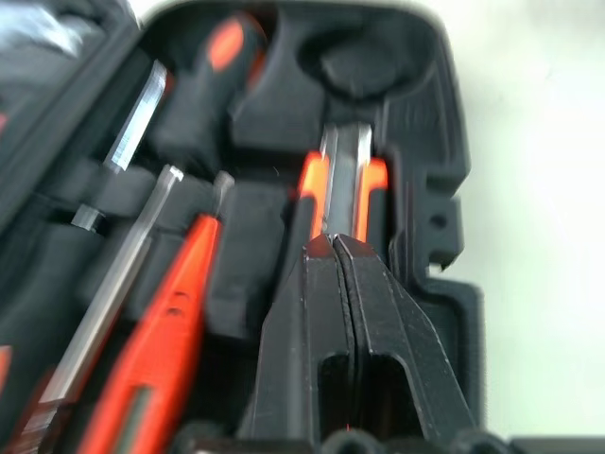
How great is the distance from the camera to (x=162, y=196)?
0.119 meters

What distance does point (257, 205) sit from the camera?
0.379ft

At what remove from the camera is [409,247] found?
0.331 ft

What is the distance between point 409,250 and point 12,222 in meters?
0.122

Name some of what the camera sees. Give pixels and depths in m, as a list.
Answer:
- slim orange screwdriver (156,332): 0.093 m
- utility knife (343,180): 0.125 m

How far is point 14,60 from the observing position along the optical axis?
0.167 metres

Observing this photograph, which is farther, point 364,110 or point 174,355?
point 364,110

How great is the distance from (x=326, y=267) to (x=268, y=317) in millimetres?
19

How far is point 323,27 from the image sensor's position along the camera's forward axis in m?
0.174

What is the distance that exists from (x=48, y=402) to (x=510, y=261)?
0.464 ft

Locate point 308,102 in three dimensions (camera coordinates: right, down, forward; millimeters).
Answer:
(2, -48, 140)

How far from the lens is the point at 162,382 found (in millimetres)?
86

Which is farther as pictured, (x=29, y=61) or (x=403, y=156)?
(x=29, y=61)

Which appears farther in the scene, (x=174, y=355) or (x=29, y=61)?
(x=29, y=61)

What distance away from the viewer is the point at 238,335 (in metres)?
0.099

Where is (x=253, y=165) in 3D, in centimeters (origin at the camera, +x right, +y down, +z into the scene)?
(-2.0, -2.4, 14.4)

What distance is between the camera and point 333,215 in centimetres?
11.7

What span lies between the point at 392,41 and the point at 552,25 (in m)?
0.104
